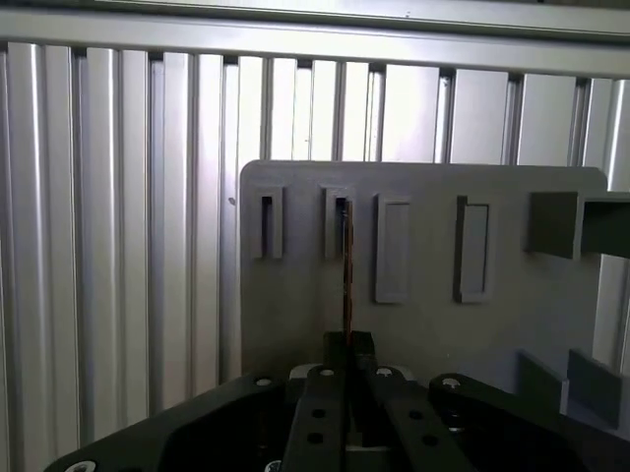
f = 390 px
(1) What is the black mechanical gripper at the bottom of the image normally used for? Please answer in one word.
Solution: Grasping
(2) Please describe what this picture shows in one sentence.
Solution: A black gripper holds a thin, reddish-brown object near a slot in a grey plate that rests on a ridged metallic surface.
(3) How far away from the viewer does the surface at (x=106, y=138) sit? Report lengths in cm. No need to be exact. Write numbers in words.
Solution: twenty-one centimetres
(4) What's the z-distance of the slotted holder block at (x=337, y=224) from the camera? Report lengths in cm. No need to be exact. Write numbers in words.
Solution: twenty centimetres
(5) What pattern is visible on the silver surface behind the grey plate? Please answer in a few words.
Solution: Parallel vertical ridges and grooves
